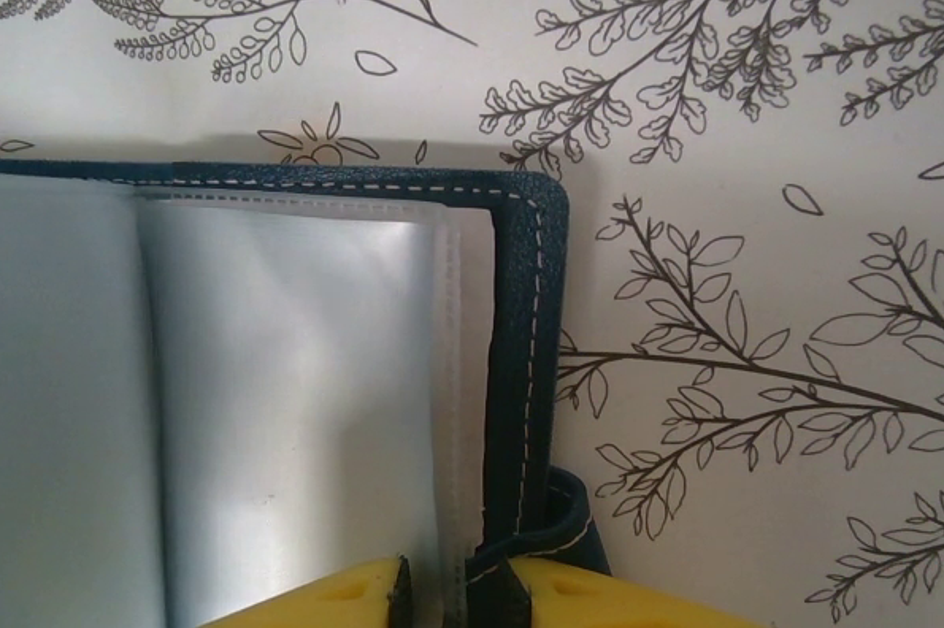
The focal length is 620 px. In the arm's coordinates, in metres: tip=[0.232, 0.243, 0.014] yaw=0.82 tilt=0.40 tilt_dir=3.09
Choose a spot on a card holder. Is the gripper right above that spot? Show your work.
Card holder: at (519, 365)
Where the gripper would land: (461, 584)
Offset right in the image ~ 0.009 m
Offset up in the image ~ 0.034 m
Image right, in the arm's axes = (cos(yaw), sin(yaw)) = (cos(0.82), sin(0.82)) = (0.682, 0.731)
Image up, in the arm's axes = (-sin(yaw), cos(yaw)) = (-0.731, 0.682)
Move = offset right * image right + offset up * image up = 0.009 * (0.682, 0.731) + 0.034 * (-0.731, 0.682) = (-0.019, 0.030) m
Target = tip + move = (0.232, 0.243) + (-0.019, 0.030) = (0.213, 0.273) m
Distance to move = sqrt((-0.019)**2 + 0.030**2) = 0.036 m
Lined up (within 0.02 m)? 0.036 >= 0.02, so no
